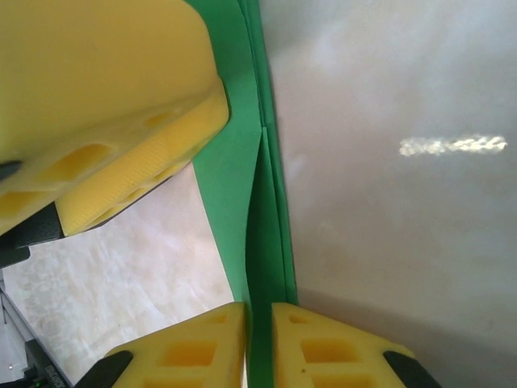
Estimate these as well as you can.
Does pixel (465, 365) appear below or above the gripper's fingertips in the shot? Below.
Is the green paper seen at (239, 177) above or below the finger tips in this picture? Above.
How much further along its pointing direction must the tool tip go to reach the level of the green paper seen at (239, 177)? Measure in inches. Approximately 0.7 in.
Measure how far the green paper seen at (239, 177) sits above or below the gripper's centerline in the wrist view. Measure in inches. Up: 1.5 in.
